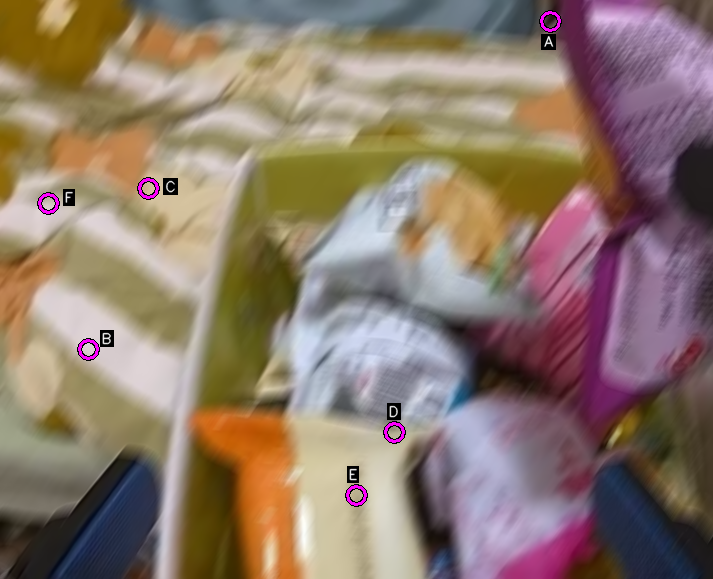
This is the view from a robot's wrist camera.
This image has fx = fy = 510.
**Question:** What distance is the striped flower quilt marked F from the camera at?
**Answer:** 0.625 meters, roughly.

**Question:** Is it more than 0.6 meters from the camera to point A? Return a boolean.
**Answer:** true

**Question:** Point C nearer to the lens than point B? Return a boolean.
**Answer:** false

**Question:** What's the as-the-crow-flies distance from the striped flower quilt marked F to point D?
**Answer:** 0.649 meters

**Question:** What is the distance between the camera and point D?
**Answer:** That's 0.191 meters.

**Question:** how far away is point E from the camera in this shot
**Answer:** I'd say 0.160 meters.

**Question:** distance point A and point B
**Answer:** Looks like 1.345 meters.

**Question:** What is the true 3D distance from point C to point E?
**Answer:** Approximately 0.680 meters.

